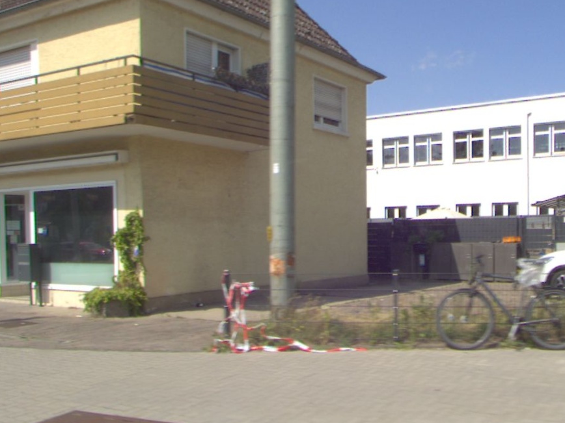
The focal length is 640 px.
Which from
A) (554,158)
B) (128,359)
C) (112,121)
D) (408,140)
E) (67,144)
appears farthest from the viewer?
(408,140)

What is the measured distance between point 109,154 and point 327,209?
6917 mm

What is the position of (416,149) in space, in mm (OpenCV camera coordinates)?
(10290, -4544, 48322)

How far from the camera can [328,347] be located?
26.0 ft

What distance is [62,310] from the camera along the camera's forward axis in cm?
1371

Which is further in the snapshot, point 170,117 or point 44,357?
point 170,117

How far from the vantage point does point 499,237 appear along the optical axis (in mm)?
20387

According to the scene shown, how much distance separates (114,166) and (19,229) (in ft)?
16.2

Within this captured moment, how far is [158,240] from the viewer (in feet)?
44.3

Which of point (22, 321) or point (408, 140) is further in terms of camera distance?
point (408, 140)

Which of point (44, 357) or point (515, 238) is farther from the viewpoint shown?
point (515, 238)

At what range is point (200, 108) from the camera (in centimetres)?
1306

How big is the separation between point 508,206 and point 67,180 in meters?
35.4

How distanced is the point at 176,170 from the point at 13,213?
594 cm

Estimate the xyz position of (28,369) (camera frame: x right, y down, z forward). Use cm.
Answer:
(-289, 176, 774)

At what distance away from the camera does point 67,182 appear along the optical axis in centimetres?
1469

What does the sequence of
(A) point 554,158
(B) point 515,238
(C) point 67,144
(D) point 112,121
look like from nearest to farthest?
(D) point 112,121 → (C) point 67,144 → (B) point 515,238 → (A) point 554,158

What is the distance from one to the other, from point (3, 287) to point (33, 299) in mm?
1445

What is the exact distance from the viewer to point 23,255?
15.0m

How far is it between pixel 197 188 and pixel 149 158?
1.36 meters

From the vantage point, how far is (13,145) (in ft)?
50.2

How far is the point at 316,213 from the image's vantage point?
17970mm

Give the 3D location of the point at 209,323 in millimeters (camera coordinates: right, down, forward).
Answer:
(-1266, 1915, 11504)
